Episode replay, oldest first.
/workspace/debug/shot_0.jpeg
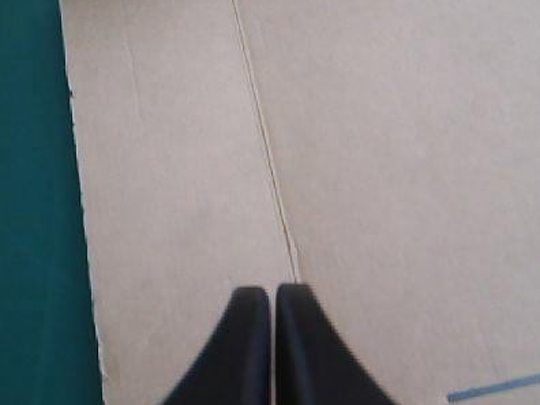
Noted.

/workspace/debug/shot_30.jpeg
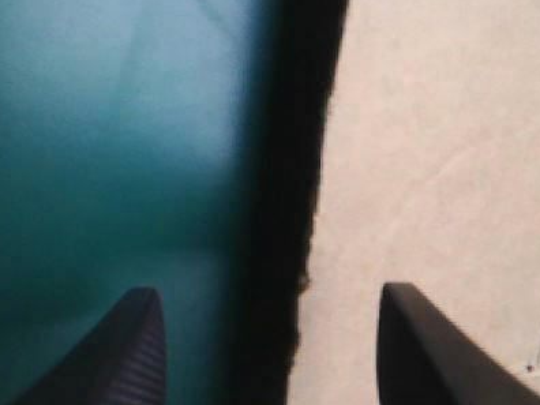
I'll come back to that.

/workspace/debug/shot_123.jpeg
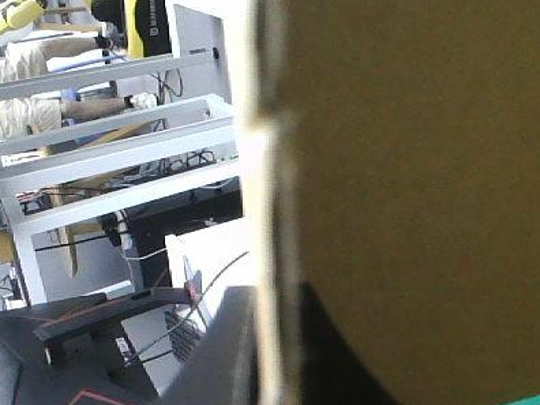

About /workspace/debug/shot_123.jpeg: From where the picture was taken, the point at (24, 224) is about 187.2 cm away.
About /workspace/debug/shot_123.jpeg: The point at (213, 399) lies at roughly 8.2 cm from the camera.
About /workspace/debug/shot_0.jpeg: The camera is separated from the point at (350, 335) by 31.9 cm.
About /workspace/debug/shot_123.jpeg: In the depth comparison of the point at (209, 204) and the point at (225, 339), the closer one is the point at (225, 339).
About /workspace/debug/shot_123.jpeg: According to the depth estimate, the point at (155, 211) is 213.0 cm from the camera.
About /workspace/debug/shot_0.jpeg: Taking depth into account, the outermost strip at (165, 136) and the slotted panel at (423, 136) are 13.3 cm apart.
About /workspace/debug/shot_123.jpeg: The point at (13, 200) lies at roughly 187.4 cm from the camera.
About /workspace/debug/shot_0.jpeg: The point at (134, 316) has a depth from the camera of 33.3 cm.
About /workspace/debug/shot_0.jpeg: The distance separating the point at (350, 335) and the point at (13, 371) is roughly 16.3 cm.
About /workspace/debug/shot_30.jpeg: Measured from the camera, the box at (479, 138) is 17.0 cm away.
